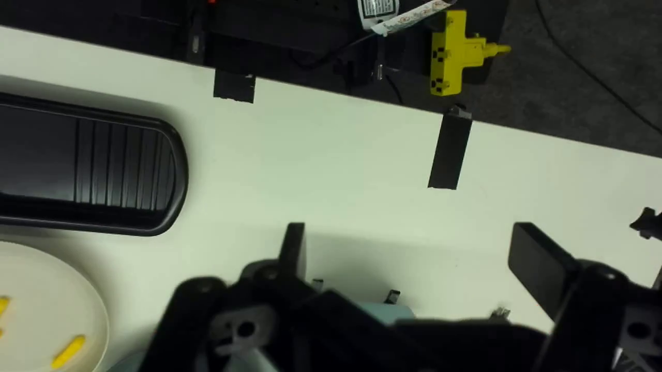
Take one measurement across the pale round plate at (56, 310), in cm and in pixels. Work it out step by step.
True span ≈ 12.1 cm
Opposite edges: (8, 306), (104, 306)
Apparent span = 104 − 8 = 96 px
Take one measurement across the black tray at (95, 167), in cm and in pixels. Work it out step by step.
True span ≈ 14.8 cm
Opposite edges: (85, 230), (96, 109)
Apparent span = √((96 − 85)² + (230 − 109)²) = 121 px
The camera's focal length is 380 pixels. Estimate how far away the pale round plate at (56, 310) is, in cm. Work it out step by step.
Depth = focal length × true span / apparent span = 380 × 12.1 / 96 = 47.9 cm
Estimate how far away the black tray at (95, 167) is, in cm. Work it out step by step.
Depth = focal length × true span / apparent span = 380 × 14.8 / 121 = 46.5 cm
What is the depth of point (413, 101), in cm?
58.9
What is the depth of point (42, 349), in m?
0.52
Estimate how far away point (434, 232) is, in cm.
60.5
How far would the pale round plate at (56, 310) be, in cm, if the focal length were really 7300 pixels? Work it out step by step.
Depth = focal length × true span / apparent span = 7300 × 12.1 / 96 = 920.1 cm
